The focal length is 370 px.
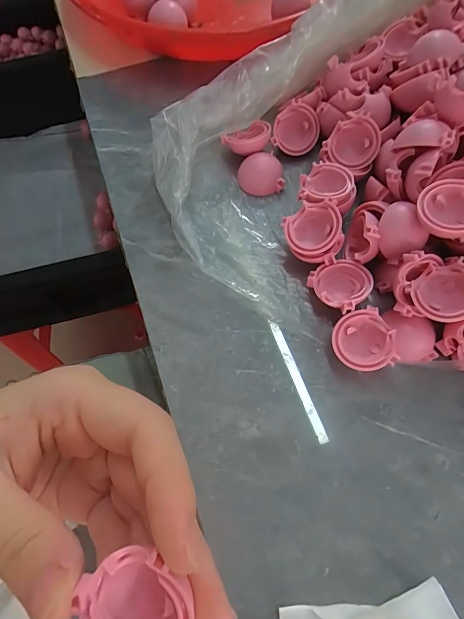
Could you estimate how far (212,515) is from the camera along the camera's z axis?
0.16 metres

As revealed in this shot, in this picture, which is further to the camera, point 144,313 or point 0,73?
point 0,73

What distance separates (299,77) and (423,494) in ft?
0.79

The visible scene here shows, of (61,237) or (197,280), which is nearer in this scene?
(197,280)

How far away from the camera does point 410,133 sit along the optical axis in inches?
7.43

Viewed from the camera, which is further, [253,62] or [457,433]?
[253,62]

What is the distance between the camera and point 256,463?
171 mm

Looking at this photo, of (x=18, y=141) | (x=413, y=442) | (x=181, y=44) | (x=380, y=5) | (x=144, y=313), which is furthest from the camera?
(x=18, y=141)

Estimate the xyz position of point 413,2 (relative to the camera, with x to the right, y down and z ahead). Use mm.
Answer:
(121, -205, 244)

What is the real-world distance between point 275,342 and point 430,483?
0.10m

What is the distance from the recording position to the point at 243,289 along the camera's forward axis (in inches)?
8.17

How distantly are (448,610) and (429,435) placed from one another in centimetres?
6.5

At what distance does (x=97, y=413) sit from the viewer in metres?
0.12

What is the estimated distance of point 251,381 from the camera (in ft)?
0.61

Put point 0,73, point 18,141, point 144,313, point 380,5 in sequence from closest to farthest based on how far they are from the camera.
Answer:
point 144,313, point 380,5, point 0,73, point 18,141

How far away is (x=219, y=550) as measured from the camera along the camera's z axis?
0.16 meters

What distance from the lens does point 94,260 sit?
41.7 cm

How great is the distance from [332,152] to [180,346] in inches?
5.79

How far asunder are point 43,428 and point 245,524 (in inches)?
3.76

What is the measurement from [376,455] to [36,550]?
0.460ft

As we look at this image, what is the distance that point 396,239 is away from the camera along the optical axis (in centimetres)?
18.4

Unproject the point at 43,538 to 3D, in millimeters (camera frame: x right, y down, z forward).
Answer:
(-54, 66, 106)

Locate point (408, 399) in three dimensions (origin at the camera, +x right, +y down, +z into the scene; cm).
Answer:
(8.7, 4.4, 18.0)
